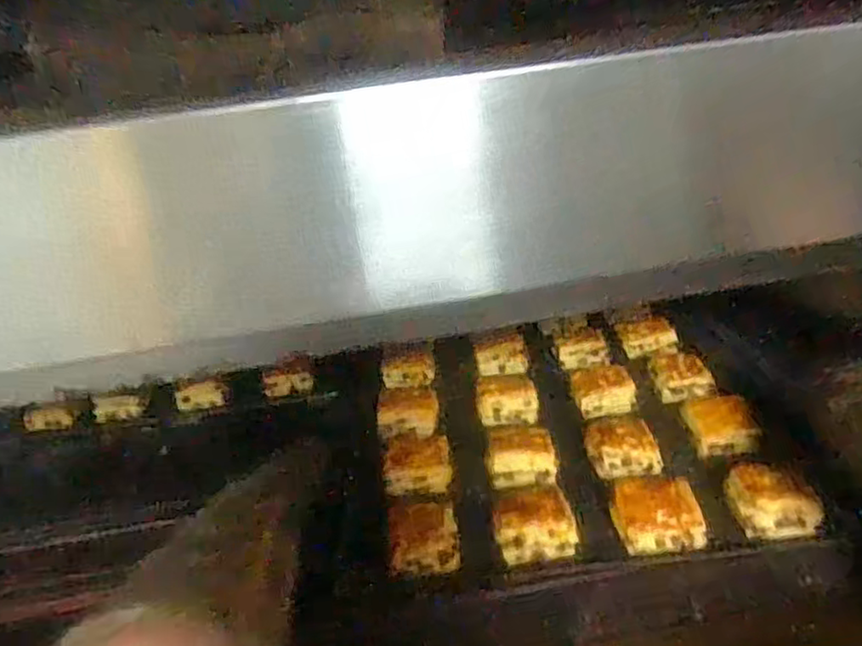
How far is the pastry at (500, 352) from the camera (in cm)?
80.2
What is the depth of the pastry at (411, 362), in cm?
78.8
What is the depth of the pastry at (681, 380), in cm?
70.7
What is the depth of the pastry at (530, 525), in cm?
53.6
